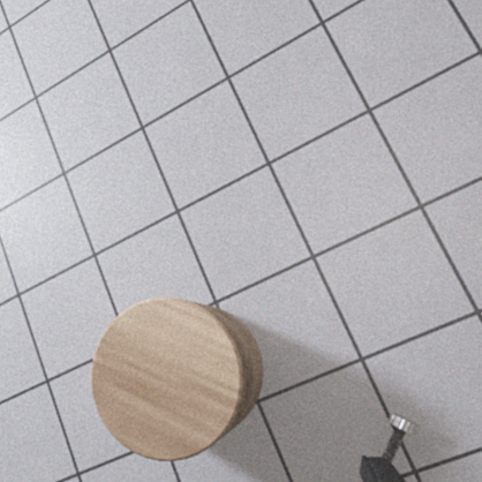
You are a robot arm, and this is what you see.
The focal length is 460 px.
To line the tool tip up with the spot at (x=191, y=90), do you move up or down in the image? Answer in a sentence.
As shown by the wrist cam, the gripper reaches the spot at (x=191, y=90) in aim by moving up.
Would the spot at (x=378, y=288) remain out ahead of the end effector after it moves 3.3 centimeters forward?
yes
How far would my fingertips travel in a straight line to get to the cylinder @ (x=174, y=377)? Answer in a sentence.
From the end effector fingertips to the cylinder @ (x=174, y=377) it is 3.2 centimeters.
distance left right from fingers to the bolt @ (x=398, y=434)? Answer in a sentence.
To be in line with the bolt @ (x=398, y=434), the fingertips should slide 7.3 centimeters to the right.
